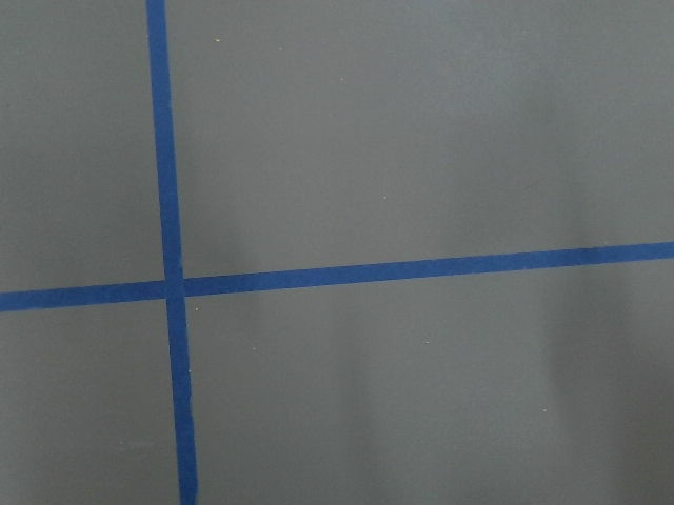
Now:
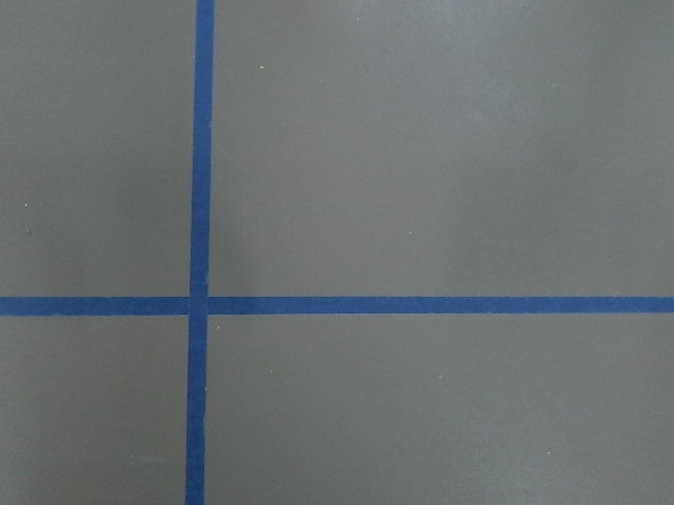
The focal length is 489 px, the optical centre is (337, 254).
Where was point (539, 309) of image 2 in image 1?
[525, 266]
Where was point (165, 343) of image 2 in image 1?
[145, 328]
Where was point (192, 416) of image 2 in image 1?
[178, 398]
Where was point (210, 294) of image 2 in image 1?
[185, 276]
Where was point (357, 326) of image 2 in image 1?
[338, 297]
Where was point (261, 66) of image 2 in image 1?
[217, 39]
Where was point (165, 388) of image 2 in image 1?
[149, 373]
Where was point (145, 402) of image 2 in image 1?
[130, 388]
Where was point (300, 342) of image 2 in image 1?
[281, 317]
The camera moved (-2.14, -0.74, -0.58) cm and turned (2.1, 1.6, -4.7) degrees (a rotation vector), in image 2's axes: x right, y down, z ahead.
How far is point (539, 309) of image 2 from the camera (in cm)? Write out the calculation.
In image 1: (525, 266)
Lens distortion: small
With the camera's turn undone = (525, 266) rotated by (-2.1, -1.6, 4.7) degrees = (508, 298)
Parallax in x = 508 − 539 = -31 px
Pixels from centre = 508 − 337 = 171 px
Depth = (focal length × move right − pixels from centre × move ahead) / parallax = (489 × (-2.14) − 171 × (-0.58)) / (-31) = (-1046.46 − (-99.18)) / (-31) = -947.28 / (-31) = 30.6 cm
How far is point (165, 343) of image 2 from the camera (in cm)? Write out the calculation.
In image 1: (145, 328)
Lens distortion: small
With the camera's turn undone = (145, 328) rotated by (-2.1, -1.6, 4.7) degrees = (122, 331)
Parallax in x = 122 − 165 = -43 px
Pixels from centre = 122 − 337 = -215 px
Depth = (focal length × move right − pixels from centre × move ahead) / parallax = (489 × (-2.14) − (-215) × (-0.58)) / (-43) = (-1046.46 − 124.7) / (-43) = -1171.16 / (-43) = 27.2 cm
